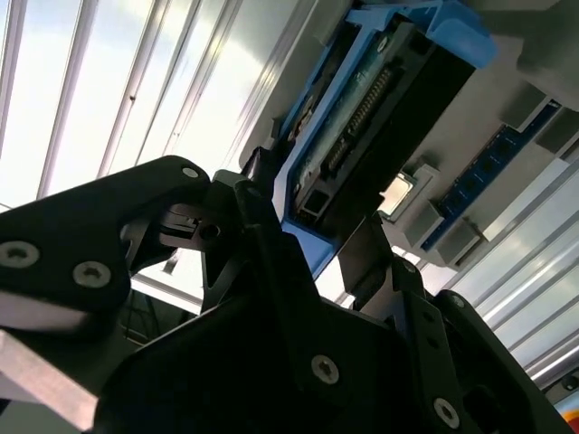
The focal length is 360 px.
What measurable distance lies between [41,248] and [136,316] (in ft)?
5.128

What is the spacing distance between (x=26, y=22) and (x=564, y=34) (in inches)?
11.53

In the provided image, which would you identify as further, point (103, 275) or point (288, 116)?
point (288, 116)

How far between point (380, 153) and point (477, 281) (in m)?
0.285

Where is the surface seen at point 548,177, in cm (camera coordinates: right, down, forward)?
(20.8, -3.0, 28.3)

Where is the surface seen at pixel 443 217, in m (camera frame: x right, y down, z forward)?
(0.117, 0.002, 0.269)

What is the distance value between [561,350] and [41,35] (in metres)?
0.554

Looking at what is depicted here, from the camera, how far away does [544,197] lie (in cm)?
29.2

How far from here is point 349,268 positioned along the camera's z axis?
0.137m

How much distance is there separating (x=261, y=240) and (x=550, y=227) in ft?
1.047

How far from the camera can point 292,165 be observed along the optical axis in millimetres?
139

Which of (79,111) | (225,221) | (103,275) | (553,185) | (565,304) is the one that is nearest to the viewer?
(103,275)

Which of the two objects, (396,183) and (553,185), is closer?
(396,183)

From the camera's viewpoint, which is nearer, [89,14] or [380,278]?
[380,278]

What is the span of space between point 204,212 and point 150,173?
0.018 meters

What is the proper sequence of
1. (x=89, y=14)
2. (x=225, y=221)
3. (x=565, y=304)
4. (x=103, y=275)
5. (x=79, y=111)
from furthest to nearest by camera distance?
(x=565, y=304)
(x=79, y=111)
(x=89, y=14)
(x=225, y=221)
(x=103, y=275)

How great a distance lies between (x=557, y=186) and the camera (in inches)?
11.29

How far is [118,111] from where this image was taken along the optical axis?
0.862ft

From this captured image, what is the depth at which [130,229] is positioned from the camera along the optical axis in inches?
3.30

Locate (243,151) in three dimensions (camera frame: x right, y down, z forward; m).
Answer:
(-0.033, -0.048, 0.269)

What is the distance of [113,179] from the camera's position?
87mm

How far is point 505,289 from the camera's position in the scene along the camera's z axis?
0.343m

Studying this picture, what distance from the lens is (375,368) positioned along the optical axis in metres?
0.078
